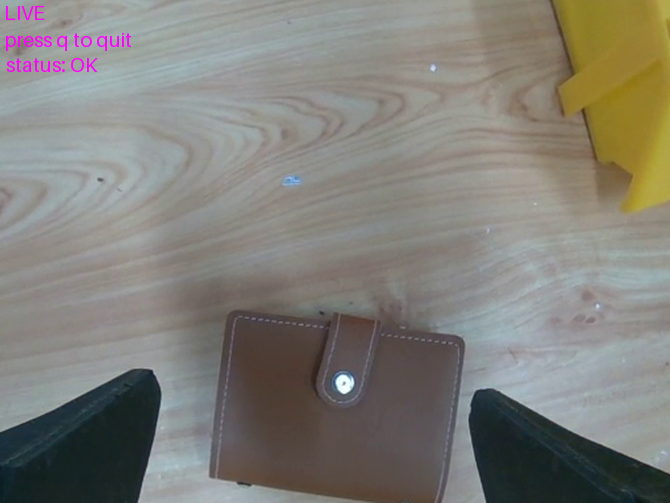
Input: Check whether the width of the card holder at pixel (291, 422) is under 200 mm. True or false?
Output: True.
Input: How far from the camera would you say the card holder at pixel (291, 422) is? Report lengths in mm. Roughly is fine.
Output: Approx. 245 mm.
